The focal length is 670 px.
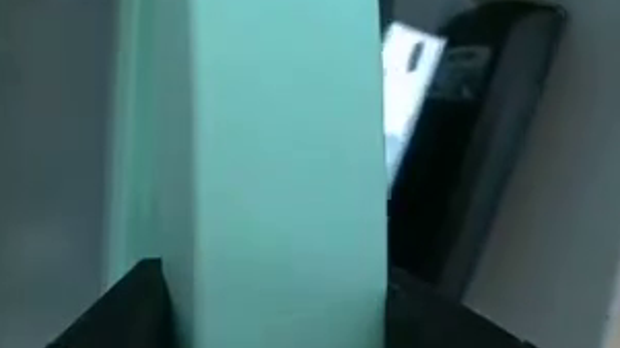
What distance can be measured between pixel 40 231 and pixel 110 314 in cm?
8.4

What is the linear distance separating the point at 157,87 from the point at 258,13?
0.019 meters

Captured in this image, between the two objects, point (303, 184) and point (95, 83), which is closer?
point (303, 184)

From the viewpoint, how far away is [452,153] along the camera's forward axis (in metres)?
0.164

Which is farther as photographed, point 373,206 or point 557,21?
point 557,21

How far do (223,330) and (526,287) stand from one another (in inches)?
4.04

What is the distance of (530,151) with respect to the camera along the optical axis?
0.167 metres

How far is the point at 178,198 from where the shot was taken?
0.291 feet

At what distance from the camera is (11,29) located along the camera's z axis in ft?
0.466

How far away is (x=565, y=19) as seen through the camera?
157 mm

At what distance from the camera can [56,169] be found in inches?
6.07

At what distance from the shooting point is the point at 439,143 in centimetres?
16.6

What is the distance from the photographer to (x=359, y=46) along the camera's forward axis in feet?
0.313

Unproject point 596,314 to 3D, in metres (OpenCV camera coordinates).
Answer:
(0.061, 0.030, 0.157)

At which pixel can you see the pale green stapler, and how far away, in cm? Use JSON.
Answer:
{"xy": [268, 141], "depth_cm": 8.9}

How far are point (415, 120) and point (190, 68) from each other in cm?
9.1

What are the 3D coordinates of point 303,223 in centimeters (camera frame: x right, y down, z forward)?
(-0.1, 0.7, 9.0)
